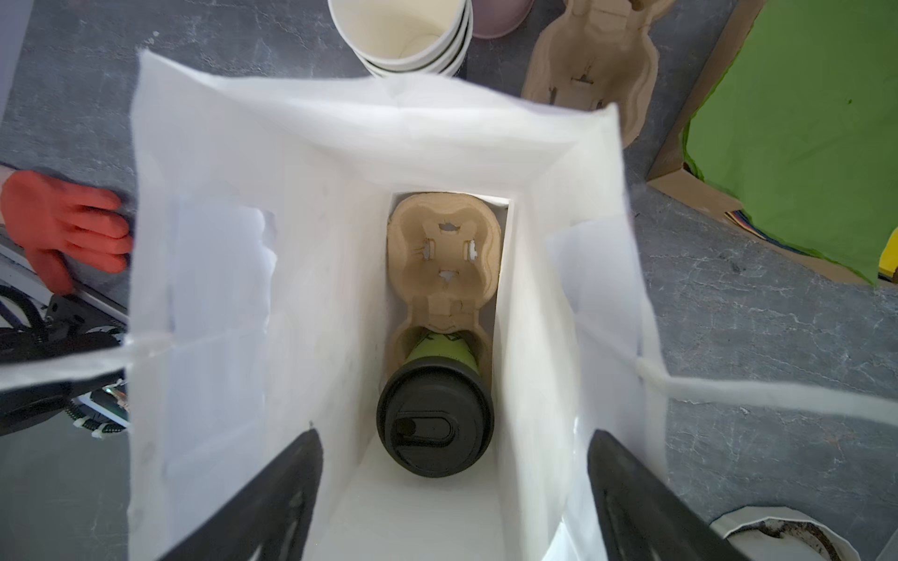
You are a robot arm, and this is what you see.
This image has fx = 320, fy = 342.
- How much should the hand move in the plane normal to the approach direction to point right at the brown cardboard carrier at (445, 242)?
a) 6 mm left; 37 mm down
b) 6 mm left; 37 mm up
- a
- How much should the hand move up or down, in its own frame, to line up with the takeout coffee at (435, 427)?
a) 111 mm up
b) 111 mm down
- b
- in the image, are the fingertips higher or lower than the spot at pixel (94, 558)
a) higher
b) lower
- a
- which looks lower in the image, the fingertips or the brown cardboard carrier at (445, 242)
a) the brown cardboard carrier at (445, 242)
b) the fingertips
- b
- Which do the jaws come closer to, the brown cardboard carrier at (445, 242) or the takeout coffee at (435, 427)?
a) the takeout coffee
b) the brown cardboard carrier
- a
